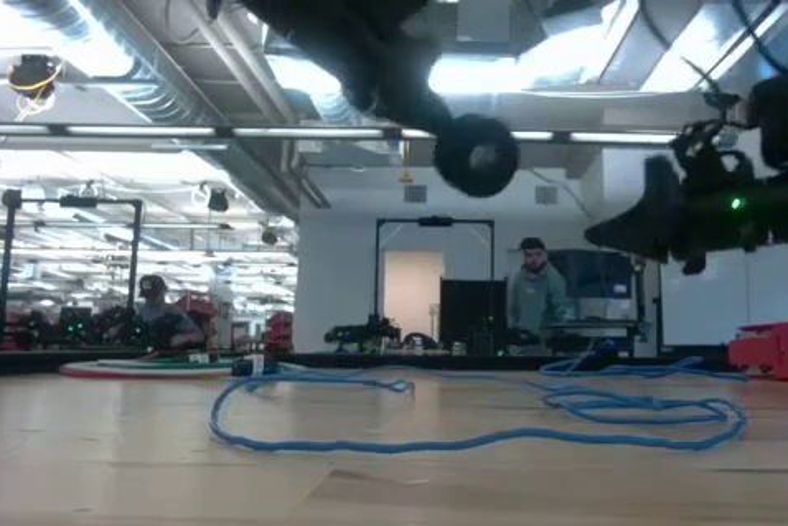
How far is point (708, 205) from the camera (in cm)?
45.6
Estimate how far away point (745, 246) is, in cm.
46.4
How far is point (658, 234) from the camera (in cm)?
43.3
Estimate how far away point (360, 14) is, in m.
0.40
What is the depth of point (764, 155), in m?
0.46
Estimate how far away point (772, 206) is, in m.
0.43
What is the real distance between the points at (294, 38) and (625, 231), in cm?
32.7
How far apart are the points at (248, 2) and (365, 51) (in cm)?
8.6
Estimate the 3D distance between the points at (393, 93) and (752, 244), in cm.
32.8
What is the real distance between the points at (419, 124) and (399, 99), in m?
0.09
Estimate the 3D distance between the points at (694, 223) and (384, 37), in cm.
29.7
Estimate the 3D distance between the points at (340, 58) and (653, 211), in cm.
26.4
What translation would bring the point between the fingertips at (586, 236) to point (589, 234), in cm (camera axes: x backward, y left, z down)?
0.7, -0.1, -0.1
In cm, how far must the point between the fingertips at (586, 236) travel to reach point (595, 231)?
1.4
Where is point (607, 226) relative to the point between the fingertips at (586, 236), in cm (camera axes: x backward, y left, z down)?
2.2, -1.5, -0.7
